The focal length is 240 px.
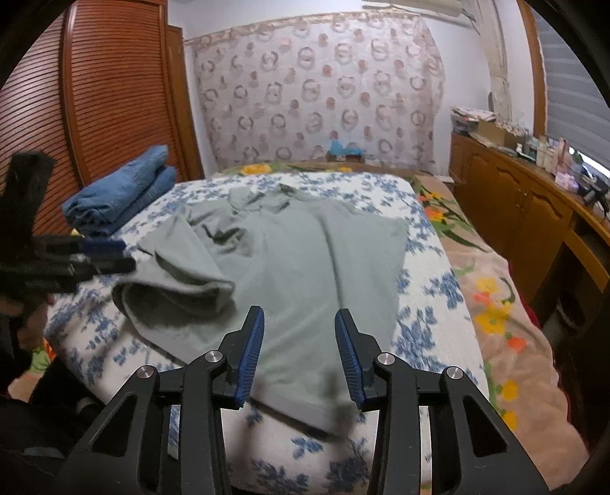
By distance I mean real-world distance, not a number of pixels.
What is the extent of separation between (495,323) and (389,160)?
183.8cm

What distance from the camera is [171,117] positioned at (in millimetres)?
1097

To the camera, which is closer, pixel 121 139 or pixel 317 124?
pixel 121 139

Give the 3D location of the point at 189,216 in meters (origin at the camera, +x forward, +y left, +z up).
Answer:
(0.352, 0.179, 0.059)

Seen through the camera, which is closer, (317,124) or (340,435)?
(340,435)

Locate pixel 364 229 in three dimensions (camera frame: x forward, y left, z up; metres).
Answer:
(0.275, -0.079, 0.028)

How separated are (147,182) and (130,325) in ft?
1.205

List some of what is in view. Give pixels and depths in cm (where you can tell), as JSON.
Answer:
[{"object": "loose roll", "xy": [175, 289], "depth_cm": 16.9}, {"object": "pants", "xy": [121, 194], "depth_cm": 34.8}, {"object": "wooden cabinet", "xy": [515, 213]}]

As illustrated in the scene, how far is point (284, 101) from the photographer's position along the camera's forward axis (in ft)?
5.858

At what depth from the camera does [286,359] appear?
0.502 ft

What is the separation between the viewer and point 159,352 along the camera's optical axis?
16.1 centimetres

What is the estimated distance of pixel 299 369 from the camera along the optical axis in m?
0.147

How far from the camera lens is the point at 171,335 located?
0.554 feet

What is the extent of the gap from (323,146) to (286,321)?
2090 mm

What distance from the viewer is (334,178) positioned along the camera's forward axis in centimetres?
43.3

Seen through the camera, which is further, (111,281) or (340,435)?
(111,281)

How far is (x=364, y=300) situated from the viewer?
0.189 meters

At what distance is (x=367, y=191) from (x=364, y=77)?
1.856 meters
